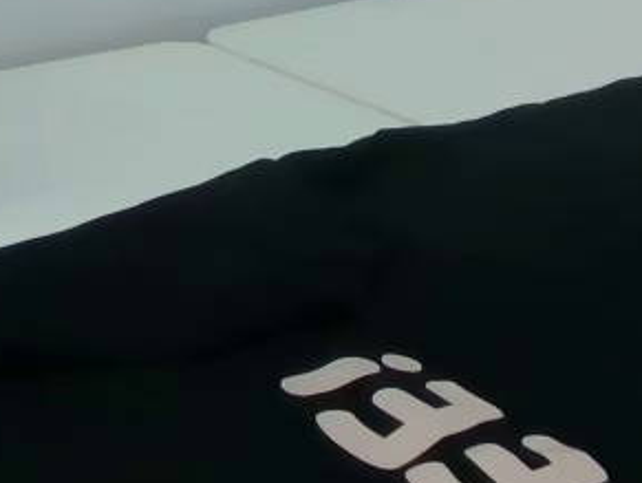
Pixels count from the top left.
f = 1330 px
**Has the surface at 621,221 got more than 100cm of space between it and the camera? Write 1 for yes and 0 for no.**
0

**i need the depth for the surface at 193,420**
43.6cm.

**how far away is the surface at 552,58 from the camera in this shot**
83.7cm.

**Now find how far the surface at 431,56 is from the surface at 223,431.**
46.4cm.

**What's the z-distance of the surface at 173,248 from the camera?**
54.8cm.

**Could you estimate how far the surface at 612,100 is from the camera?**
75.4cm.

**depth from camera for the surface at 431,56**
84.8cm.

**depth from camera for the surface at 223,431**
43.1cm.

